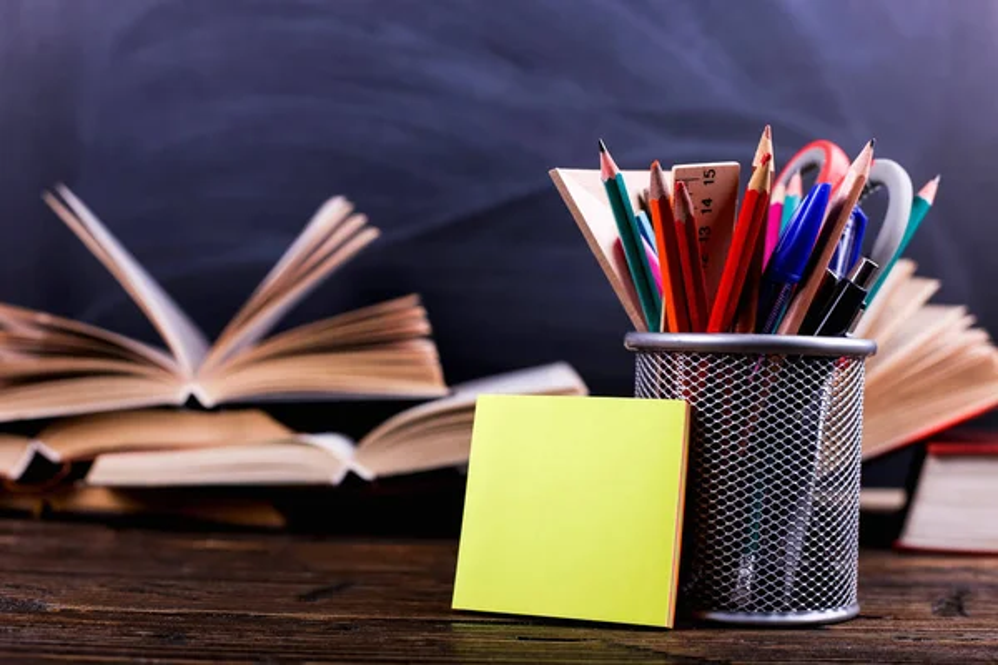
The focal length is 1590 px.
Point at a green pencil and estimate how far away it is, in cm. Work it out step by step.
Pixel: (631, 240)
Edges: (601, 140), (657, 331)
Size in the image = √((657 − 601)² + (331 − 140)²) = 199 px
Actual size ≈ 7.3 cm
Depth = focal length × actual size / size in the image = 1590 × 7.3 / 199 = 58.3 cm
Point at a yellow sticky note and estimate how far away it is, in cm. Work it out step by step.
Pixel: (574, 509)
Edges: (499, 610), (652, 399)
Size in the image = √((652 − 499)² + (610 − 399)²) = 261 px
Actual size ≈ 9.4 cm
Depth = focal length × actual size / size in the image = 1590 × 9.4 / 261 = 57.3 cm
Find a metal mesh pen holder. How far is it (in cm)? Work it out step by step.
Pixel: (765, 472)
Edges: (746, 336), (789, 622)
Size in the image = √((789 − 746)² + (622 − 336)²) = 289 px
Actual size ≈ 10.5 cm
Depth = focal length × actual size / size in the image = 1590 × 10.5 / 289 = 57.8 cm
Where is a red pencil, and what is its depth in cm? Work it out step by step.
Pixel: (742, 248)
Edges: (717, 331), (769, 155)
Size in the image = √((769 − 717)² + (331 − 155)²) = 184 px
Actual size ≈ 6.4 cm
Depth = focal length × actual size / size in the image = 1590 × 6.4 / 184 = 55.3 cm
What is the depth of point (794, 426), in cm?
57.8
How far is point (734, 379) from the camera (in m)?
0.578
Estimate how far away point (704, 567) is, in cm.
58.0
